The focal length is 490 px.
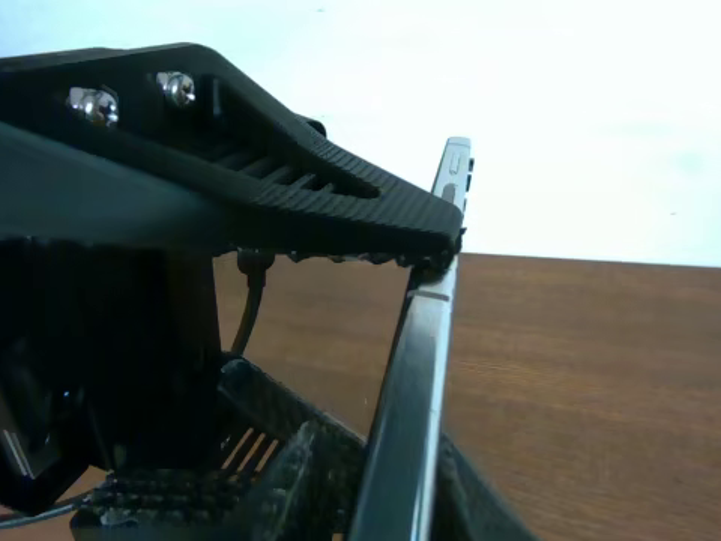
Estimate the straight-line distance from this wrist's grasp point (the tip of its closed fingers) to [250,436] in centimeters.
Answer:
5.9

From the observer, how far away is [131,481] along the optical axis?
0.123m

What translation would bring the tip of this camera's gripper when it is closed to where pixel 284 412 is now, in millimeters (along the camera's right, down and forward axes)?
(-26, 8, 51)

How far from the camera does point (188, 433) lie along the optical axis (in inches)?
5.45

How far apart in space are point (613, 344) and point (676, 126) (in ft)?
0.511

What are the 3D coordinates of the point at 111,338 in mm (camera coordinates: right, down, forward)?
(-59, 16, 118)

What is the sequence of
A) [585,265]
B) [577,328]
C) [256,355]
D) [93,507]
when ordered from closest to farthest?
[93,507], [577,328], [585,265], [256,355]

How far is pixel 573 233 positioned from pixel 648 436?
169 mm

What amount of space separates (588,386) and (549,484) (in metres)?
0.076

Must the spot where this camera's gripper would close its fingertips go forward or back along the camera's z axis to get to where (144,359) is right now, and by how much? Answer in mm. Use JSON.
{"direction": "forward", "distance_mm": 37}

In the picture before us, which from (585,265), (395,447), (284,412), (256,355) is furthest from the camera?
(256,355)

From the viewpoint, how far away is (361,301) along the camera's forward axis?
1.494 ft

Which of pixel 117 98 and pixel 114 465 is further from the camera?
pixel 114 465

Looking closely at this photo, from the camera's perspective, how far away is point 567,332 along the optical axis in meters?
0.369

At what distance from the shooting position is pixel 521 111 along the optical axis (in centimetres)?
34.2

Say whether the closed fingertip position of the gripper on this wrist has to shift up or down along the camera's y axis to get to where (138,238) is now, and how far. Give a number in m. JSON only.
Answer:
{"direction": "up", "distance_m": 0.040}

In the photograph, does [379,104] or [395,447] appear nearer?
[395,447]

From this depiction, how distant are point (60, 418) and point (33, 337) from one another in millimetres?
24

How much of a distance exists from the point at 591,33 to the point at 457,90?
0.093 m

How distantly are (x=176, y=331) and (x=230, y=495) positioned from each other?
0.153ft

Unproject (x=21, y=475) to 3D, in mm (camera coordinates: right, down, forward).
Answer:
(-81, 49, 119)

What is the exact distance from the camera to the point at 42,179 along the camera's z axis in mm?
70

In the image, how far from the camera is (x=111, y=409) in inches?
4.88

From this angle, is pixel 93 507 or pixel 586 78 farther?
pixel 586 78

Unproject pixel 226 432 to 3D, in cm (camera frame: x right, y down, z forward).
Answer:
(-3.8, 4.6, 14.1)

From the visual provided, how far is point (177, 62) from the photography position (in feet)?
0.325

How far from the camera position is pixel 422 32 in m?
0.329
